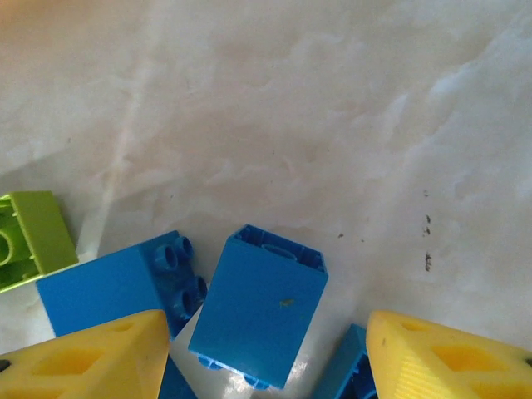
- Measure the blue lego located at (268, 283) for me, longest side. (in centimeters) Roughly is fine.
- Looks like 5 centimeters.
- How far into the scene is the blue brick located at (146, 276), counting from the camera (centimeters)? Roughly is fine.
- It's about 10 centimeters away.
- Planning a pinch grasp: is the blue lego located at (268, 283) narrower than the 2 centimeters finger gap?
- no
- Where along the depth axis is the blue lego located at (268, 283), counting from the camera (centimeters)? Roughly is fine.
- Around 10 centimeters.
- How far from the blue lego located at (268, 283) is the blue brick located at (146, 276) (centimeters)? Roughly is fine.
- ~4 centimeters
